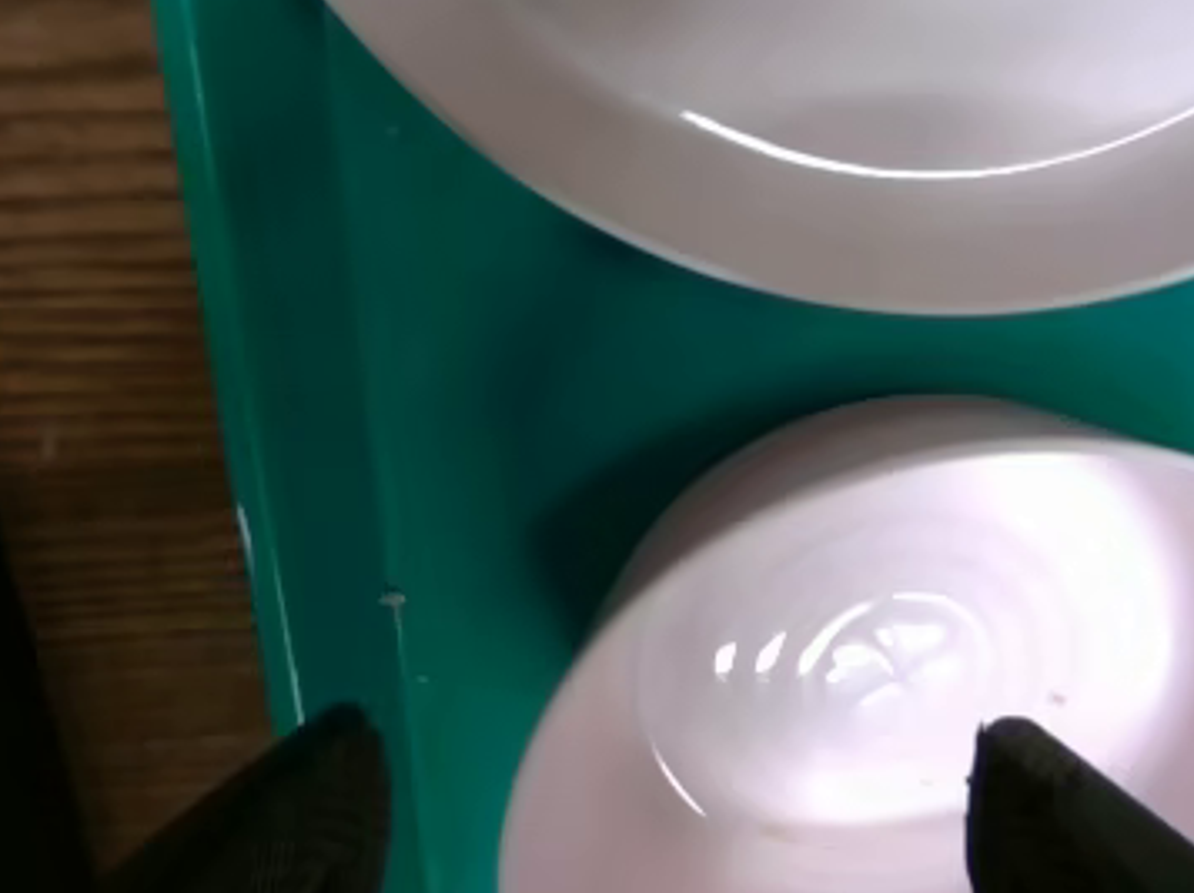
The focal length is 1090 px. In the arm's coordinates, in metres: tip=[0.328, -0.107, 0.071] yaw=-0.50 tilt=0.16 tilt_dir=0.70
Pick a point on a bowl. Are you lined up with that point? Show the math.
Bowl: pixel (951, 563)
Spot straight below the gripper: (648, 451)
Offset right in the image ≈ 0.047 m
Offset up in the image ≈ -0.018 m
Image right, in the arm's axes = (cos(yaw), sin(yaw)) = (cos(-0.50), sin(-0.50)) = (0.878, -0.479)
Image up, in the arm's axes = (-sin(yaw), cos(yaw)) = (0.479, 0.878)
Move = offset right · image right + offset up · image up = 0.047 · (0.878, -0.479) + (-0.018) · (0.479, 0.878) = (0.033, -0.038) m
Goal = tip + move = (0.328, -0.107) + (0.033, -0.038) = (0.361, -0.145) m
Length of the move = √(0.033² + (-0.038)²) = 0.050 m
Lined up (within 0.02 m)? 0.050 ≥ 0.02, so no
